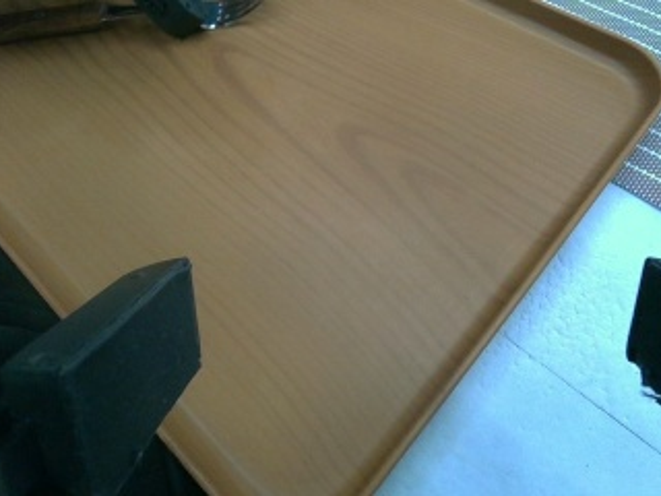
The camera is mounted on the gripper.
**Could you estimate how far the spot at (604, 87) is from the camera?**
About 0.208 m

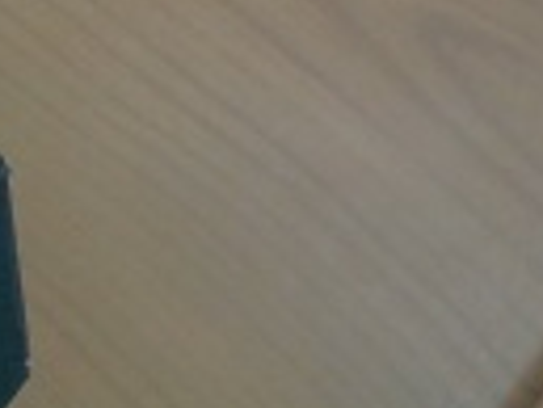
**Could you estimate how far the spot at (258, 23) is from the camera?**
About 0.220 m

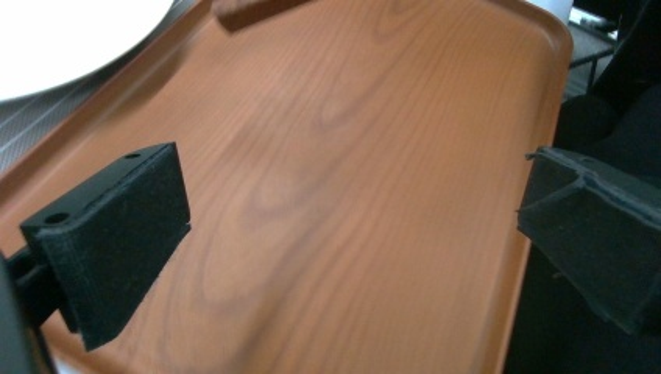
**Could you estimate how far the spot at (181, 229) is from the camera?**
About 0.087 m

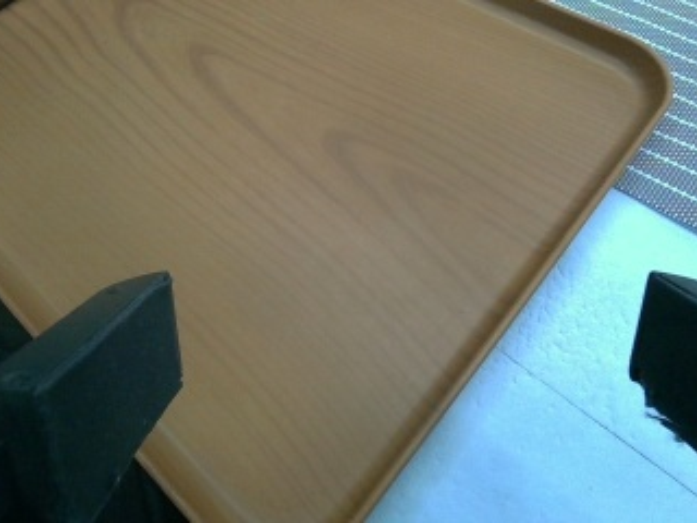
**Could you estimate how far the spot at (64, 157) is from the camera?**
About 0.229 m

